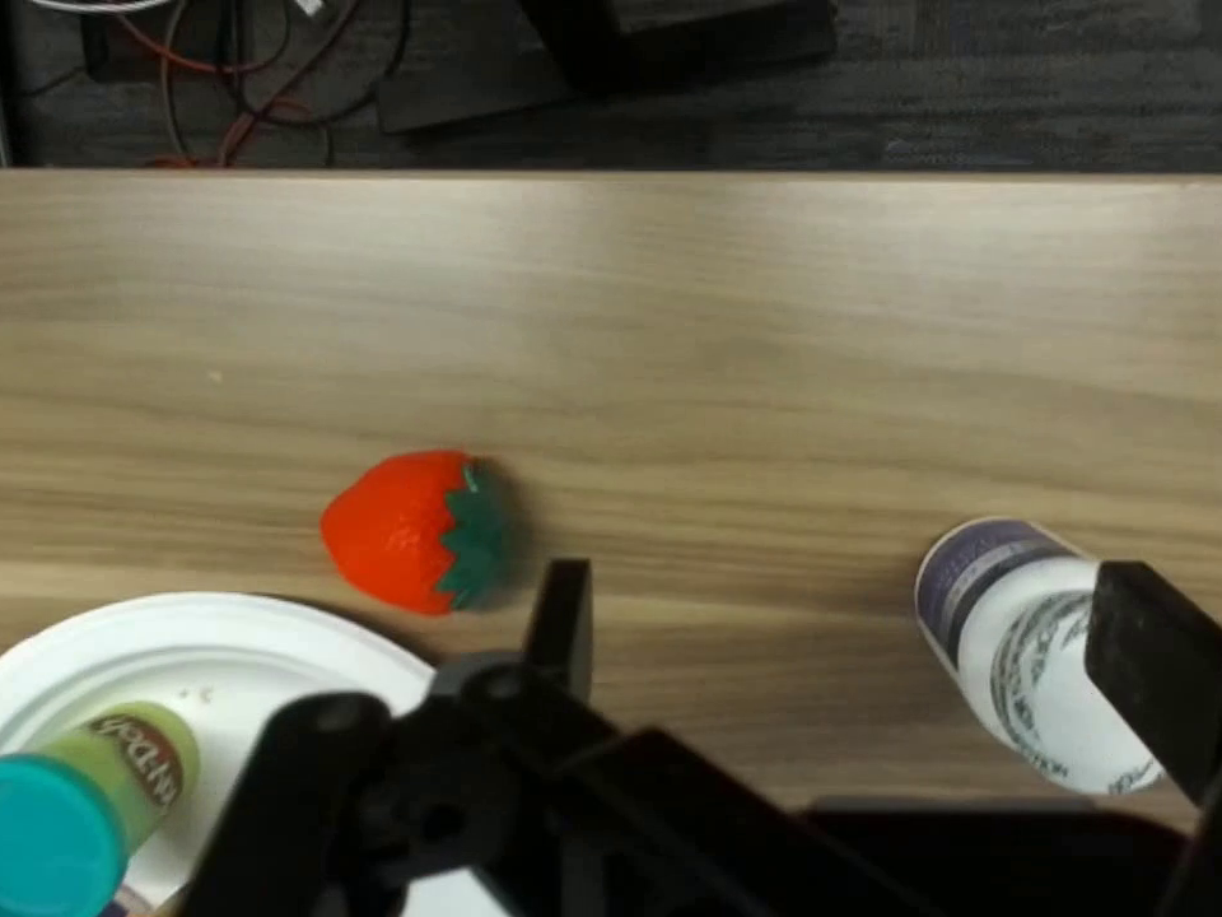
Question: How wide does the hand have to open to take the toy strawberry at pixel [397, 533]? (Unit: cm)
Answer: 4.9 centimetres.

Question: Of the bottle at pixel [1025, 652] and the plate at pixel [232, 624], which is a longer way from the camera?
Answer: The plate.

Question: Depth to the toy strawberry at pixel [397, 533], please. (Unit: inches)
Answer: 9.4 inches.

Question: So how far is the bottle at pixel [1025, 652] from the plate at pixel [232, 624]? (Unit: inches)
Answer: 8.4 inches.

